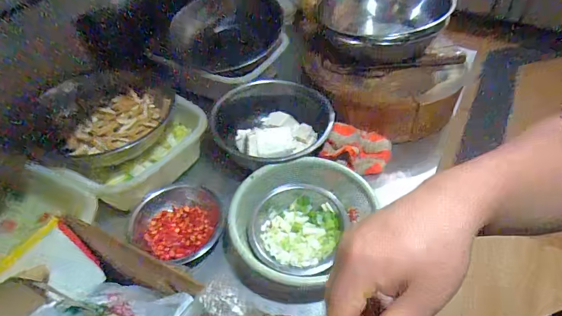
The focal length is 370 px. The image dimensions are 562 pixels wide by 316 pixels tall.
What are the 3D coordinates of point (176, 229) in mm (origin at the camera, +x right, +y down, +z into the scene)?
(-188, 128, 664)

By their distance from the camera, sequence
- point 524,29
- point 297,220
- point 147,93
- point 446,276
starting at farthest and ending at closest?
point 147,93, point 524,29, point 297,220, point 446,276

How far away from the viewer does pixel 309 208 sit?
66.3 centimetres

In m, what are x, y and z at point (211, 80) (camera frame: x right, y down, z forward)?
(-0.158, -0.177, 0.837)

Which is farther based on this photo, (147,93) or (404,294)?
(147,93)

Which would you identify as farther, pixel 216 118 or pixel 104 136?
pixel 216 118

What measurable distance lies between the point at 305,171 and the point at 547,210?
1.319 feet

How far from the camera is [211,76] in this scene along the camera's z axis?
83.7 cm

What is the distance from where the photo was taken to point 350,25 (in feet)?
3.303

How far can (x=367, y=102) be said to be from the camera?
833 mm

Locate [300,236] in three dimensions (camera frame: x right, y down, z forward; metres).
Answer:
(0.033, 0.133, 0.624)

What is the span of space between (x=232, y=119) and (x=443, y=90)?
0.484 m

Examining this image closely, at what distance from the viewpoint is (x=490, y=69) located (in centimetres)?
84.9

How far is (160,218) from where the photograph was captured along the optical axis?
26.75 inches

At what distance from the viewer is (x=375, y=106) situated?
0.837m

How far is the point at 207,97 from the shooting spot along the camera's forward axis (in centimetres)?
84.6

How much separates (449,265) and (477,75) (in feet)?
2.404

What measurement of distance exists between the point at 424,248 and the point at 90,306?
0.335 meters

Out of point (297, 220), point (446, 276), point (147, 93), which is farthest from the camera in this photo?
point (147, 93)

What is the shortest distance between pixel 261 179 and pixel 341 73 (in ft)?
1.112

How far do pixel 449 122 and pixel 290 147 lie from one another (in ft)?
1.250

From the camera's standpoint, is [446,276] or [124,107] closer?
[446,276]

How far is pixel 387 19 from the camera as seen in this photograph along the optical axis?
97.2cm
